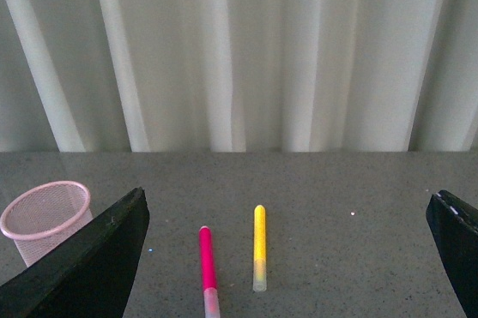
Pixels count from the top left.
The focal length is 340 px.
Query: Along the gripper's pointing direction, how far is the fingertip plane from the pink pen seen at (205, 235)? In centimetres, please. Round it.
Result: 24
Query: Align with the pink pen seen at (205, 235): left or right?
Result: left
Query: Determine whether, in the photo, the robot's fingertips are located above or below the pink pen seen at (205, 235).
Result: above
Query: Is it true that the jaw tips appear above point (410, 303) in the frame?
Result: yes
